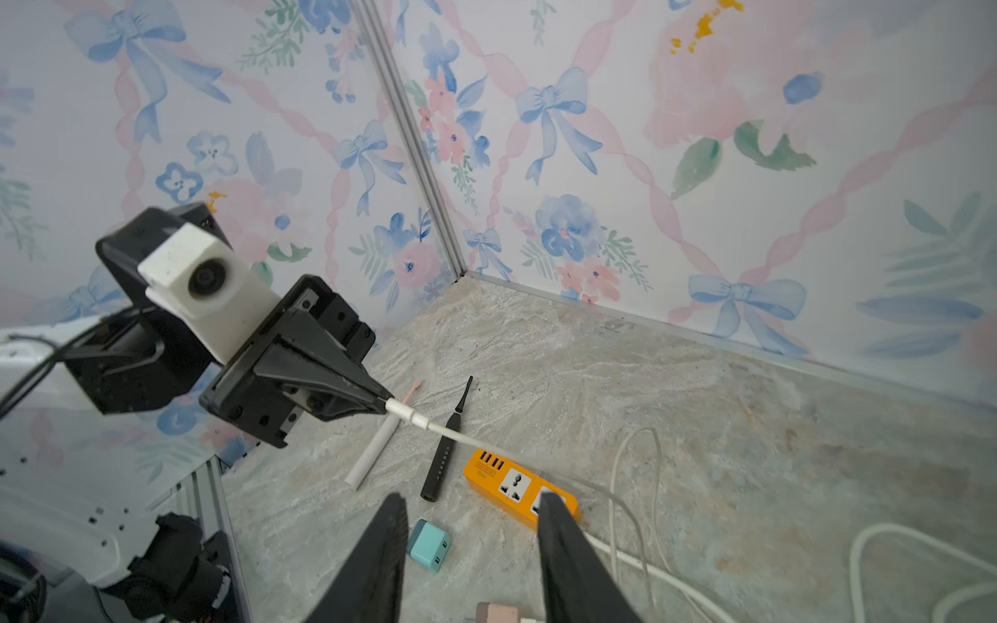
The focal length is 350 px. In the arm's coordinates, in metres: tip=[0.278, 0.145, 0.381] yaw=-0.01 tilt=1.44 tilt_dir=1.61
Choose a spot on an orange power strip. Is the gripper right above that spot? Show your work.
Orange power strip: pixel (514, 487)
Going straight down, the gripper lands: below the picture
Offset right in the picture ≈ -0.072 m
Offset up in the picture ≈ 0.206 m
Picture right, in the arm's axes = (cos(yaw), sin(yaw)) = (cos(-0.01), sin(-0.01)) = (1.000, -0.010)
Picture up, in the arm's axes = (-sin(yaw), cos(yaw)) = (0.010, 1.000)
Move = offset right × picture right + offset up × picture up = -0.072 × (1.000, -0.010) + 0.206 × (0.010, 1.000) = (-0.070, 0.207) m
New position = tip + move = (0.278, 0.145) + (-0.070, 0.207) = (0.208, 0.352) m
Distance to move = √((-0.070)² + 0.207²) = 0.219 m
Lined up (within 0.02 m)? 0.219 ≥ 0.02, so no
